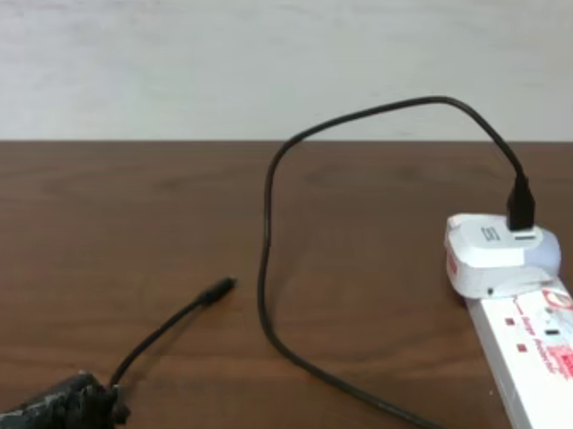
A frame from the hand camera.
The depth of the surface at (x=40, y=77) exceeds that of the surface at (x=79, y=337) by 229 millimetres.
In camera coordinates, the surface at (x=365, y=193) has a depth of 505 millimetres.
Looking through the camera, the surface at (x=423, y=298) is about 370 millimetres away.
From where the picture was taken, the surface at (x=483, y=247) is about 331 millimetres away.
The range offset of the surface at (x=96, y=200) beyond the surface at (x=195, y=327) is 165 millimetres.
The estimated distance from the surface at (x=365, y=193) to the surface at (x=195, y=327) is 210 millimetres.
